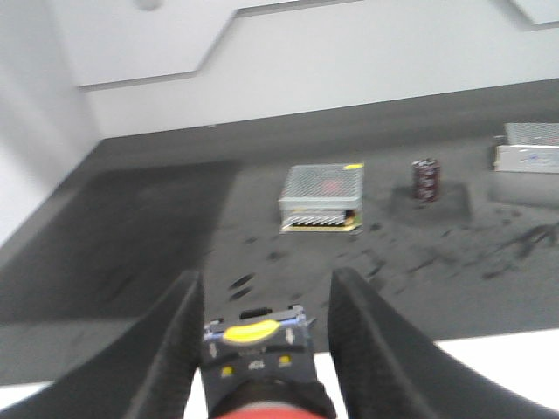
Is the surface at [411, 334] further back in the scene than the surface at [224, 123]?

Nope

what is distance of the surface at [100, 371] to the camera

The distance from the camera to the surface at [100, 371] is 2.8 in.

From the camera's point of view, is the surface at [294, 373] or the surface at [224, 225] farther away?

Ranking the surface at [224, 225] and the surface at [294, 373] by depth, the farther comes out as the surface at [224, 225].

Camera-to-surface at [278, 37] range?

As far as I can tell, the surface at [278, 37] is 37.0 in from the camera.

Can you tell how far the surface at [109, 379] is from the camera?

The image puts the surface at [109, 379] at a depth of 2.7 in.

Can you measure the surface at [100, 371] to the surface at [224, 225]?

The estimated distance from the surface at [224, 225] to the surface at [100, 371] is 20.4 in.

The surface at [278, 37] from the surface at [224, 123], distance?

The distance separating the surface at [278, 37] and the surface at [224, 123] is roughly 8.9 in.

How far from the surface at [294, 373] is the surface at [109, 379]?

A straight line from the surface at [109, 379] to the surface at [294, 373] would be 1.8 in long.

